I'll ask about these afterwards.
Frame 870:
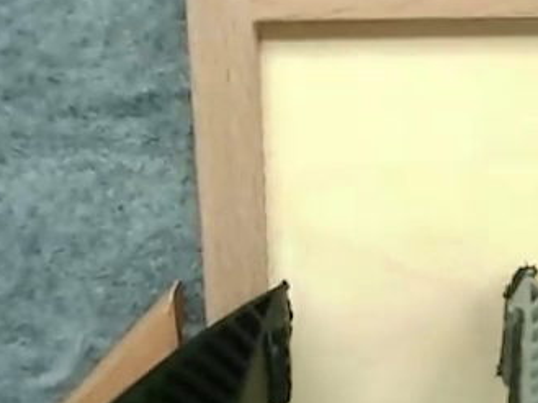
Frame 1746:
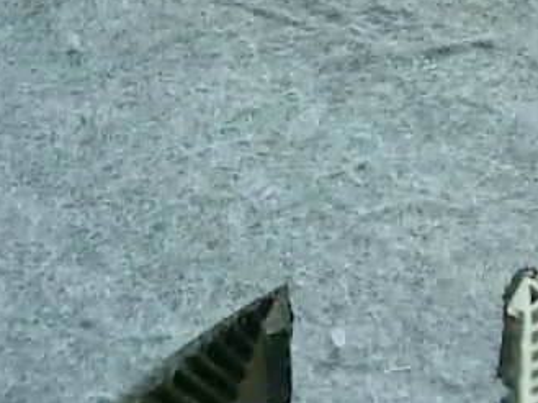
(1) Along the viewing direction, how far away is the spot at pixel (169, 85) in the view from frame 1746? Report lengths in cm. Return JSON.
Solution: {"result_cm": 22.7}
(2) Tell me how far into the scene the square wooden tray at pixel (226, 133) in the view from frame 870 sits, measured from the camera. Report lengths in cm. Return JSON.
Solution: {"result_cm": 12.1}
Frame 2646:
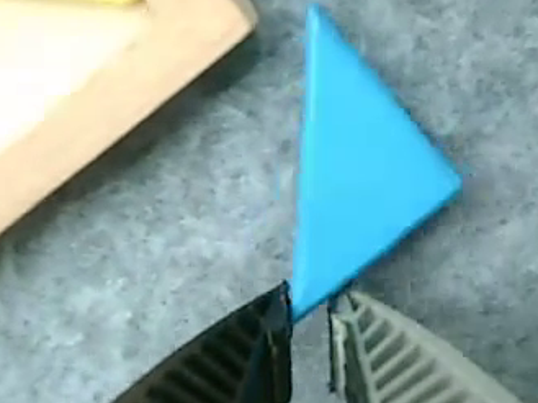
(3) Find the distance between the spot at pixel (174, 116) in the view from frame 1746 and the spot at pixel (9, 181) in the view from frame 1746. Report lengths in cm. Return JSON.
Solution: {"result_cm": 5.1}
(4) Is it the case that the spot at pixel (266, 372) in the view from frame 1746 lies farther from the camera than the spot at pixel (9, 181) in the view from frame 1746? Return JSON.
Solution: {"result": false}
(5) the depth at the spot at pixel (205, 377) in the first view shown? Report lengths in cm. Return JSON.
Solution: {"result_cm": 10.7}
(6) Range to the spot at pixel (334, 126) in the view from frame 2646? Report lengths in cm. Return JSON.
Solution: {"result_cm": 10.7}
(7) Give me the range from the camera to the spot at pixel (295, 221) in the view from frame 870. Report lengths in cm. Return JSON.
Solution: {"result_cm": 13.0}
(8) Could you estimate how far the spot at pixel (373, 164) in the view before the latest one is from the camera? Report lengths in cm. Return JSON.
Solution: {"result_cm": 20.5}
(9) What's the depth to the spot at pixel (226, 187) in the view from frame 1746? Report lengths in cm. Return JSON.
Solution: {"result_cm": 21.0}
